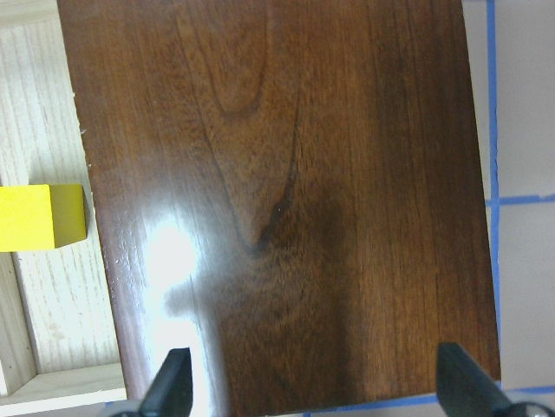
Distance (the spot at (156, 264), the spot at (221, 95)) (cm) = 12.0
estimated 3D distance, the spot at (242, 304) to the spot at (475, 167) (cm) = 18.2
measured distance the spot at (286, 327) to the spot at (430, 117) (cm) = 17.0
